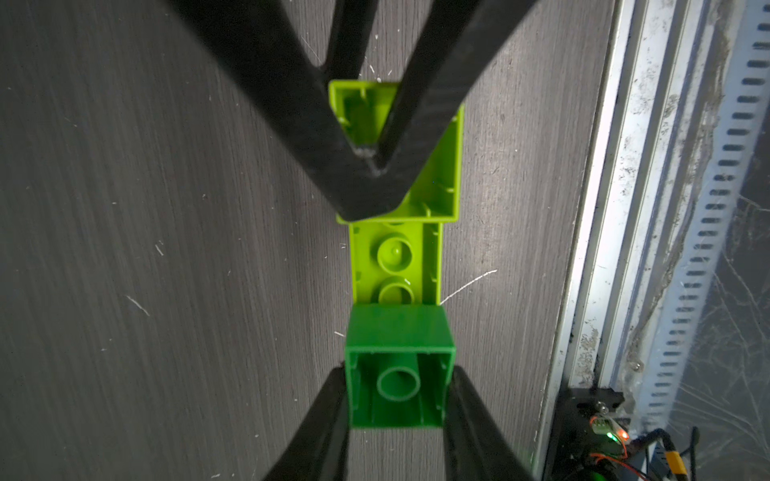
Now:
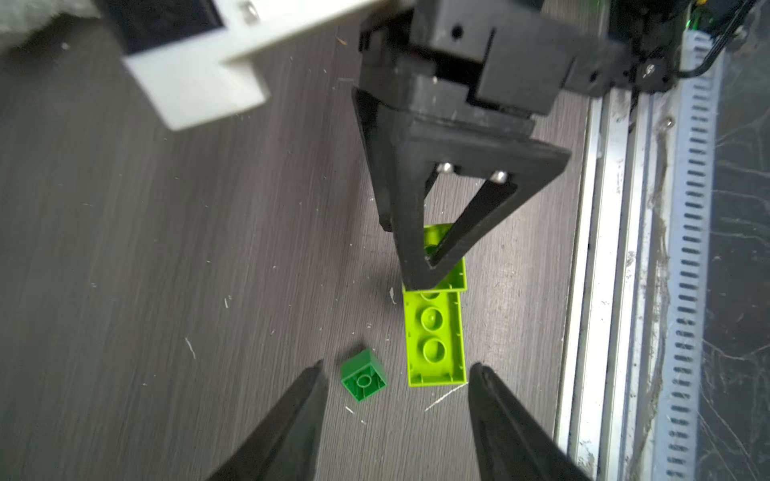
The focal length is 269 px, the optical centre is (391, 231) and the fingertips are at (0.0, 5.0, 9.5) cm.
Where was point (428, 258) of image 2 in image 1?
[370, 153]
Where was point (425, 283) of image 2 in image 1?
[376, 204]
